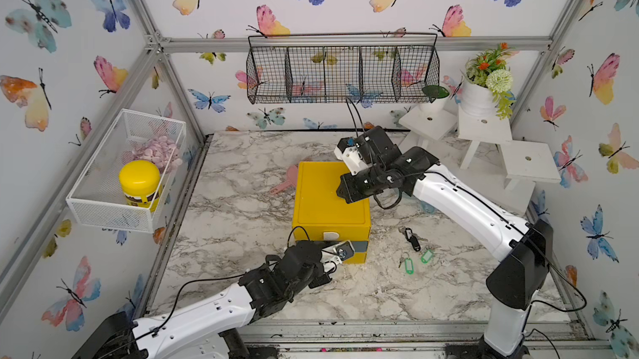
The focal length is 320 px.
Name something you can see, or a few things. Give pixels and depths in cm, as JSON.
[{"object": "key with black tag", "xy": [414, 240], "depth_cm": 96.0}, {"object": "white pot with flowers", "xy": [487, 90], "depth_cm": 86.6}, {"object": "white stepped plant stand", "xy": [474, 130], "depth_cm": 94.0}, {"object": "aluminium base rail", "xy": [310, 354], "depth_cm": 77.8}, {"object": "yellow lidded jar", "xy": [140, 181], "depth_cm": 64.2}, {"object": "small white pot green plant", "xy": [435, 95], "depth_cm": 103.6}]
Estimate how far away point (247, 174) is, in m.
1.12
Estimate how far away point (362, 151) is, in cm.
64.0
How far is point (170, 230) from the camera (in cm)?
103.8
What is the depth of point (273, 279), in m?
0.62
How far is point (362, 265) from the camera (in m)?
0.91
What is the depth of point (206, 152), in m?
1.20
